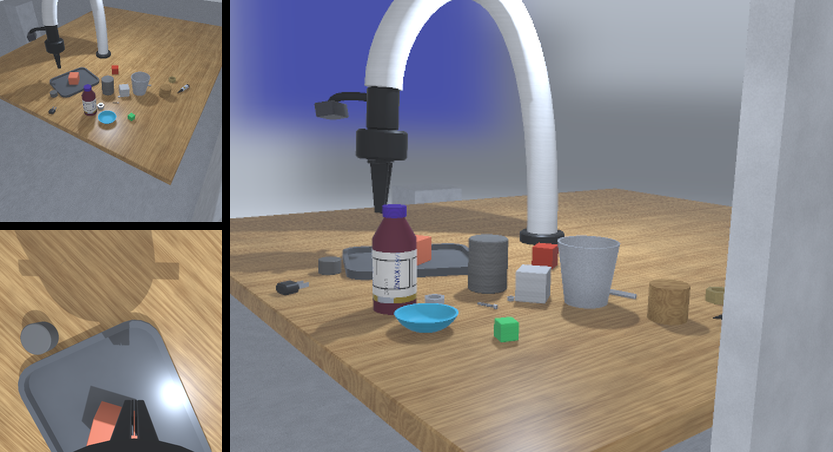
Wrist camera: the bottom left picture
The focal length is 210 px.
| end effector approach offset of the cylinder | 6.4 centimetres |
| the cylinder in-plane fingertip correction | Left: 10.1 centimetres and up: 4.5 centimetres |
